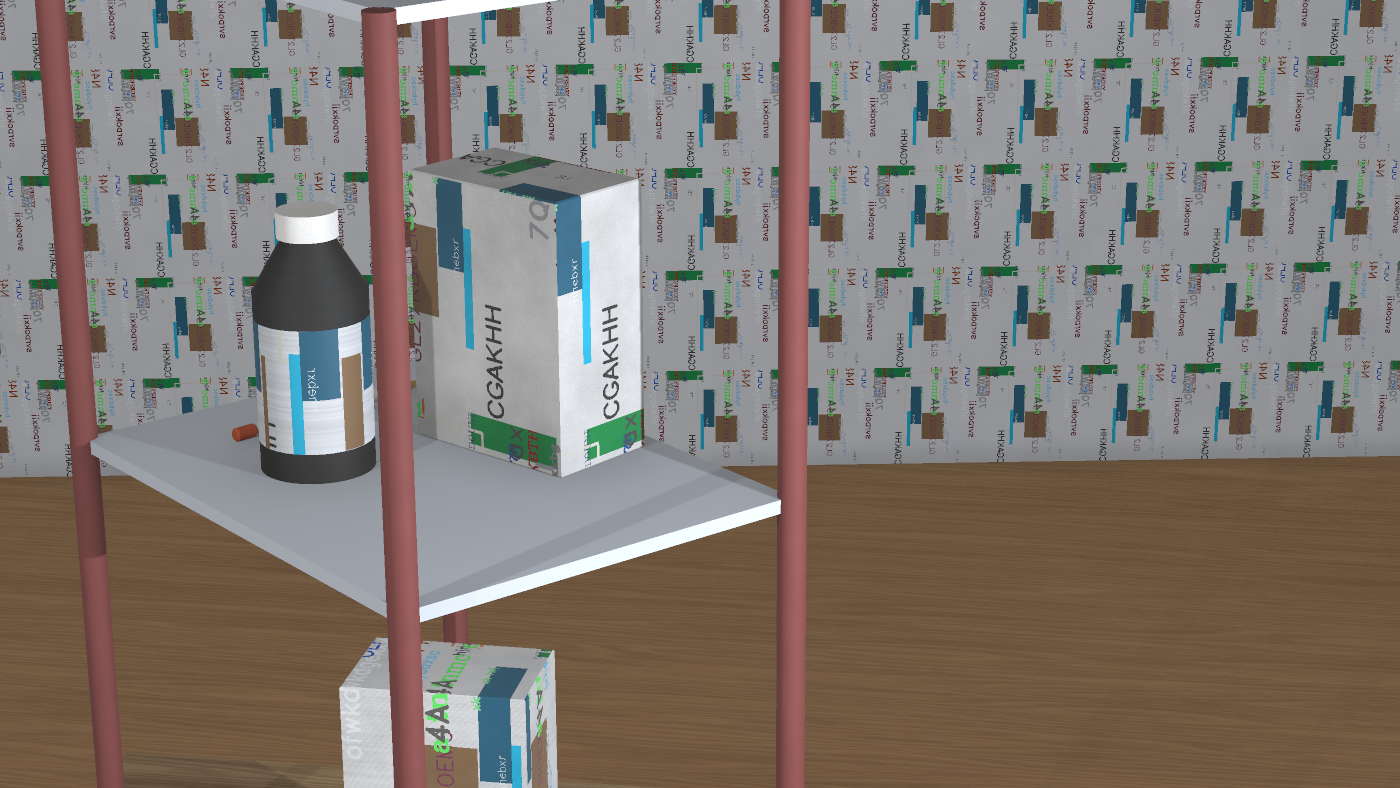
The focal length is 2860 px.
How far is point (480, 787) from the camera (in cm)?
143.2
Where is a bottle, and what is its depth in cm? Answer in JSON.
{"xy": [313, 353], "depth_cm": 136.0}
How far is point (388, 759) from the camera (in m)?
1.437
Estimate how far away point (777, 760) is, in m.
1.403
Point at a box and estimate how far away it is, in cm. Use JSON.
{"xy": [528, 309], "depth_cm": 137.2}
